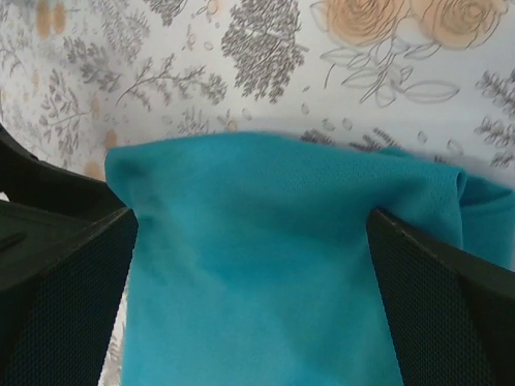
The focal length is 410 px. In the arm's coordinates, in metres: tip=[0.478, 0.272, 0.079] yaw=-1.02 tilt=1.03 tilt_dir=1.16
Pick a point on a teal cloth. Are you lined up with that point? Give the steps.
Teal cloth: at (255, 306)
Going straight down, the gripper lands at: (295, 206)
Offset right in the image ≈ -0.030 m
Offset up in the image ≈ -0.057 m
Image right, in the arm's axes = (cos(yaw), sin(yaw)) = (cos(-1.02), sin(-1.02)) = (0.523, -0.852)
Image up, in the arm's axes = (-sin(yaw), cos(yaw)) = (0.852, 0.523)
Move = offset right · image right + offset up · image up = -0.030 · (0.523, -0.852) + (-0.057) · (0.852, 0.523) = (-0.064, -0.004) m
Goal = tip + move = (0.478, 0.272) + (-0.064, -0.004) = (0.414, 0.268) m
Distance to move = √((-0.064)² + (-0.004)²) = 0.064 m
Lined up (within 0.02 m)? 0.064 ≥ 0.02, so no
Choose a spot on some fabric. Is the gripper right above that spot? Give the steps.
Fabric: at (133, 48)
Going straight down, the gripper lands at: (295, 206)
Offset right in the image ≈ -0.173 m
Offset up in the image ≈ 0.090 m
Image right, in the arm's axes = (cos(yaw), sin(yaw)) = (cos(-1.02), sin(-1.02)) = (0.523, -0.852)
Image up, in the arm's axes = (-sin(yaw), cos(yaw)) = (0.852, 0.523)
Move = offset right · image right + offset up · image up = -0.173 · (0.523, -0.852) + 0.090 · (0.852, 0.523) = (-0.014, 0.194) m
Goal = tip + move = (0.478, 0.272) + (-0.014, 0.194) = (0.464, 0.466) m
Distance to move = √((-0.014)² + 0.194²) = 0.195 m
Lined up (within 0.02 m)? 0.195 ≥ 0.02, so no
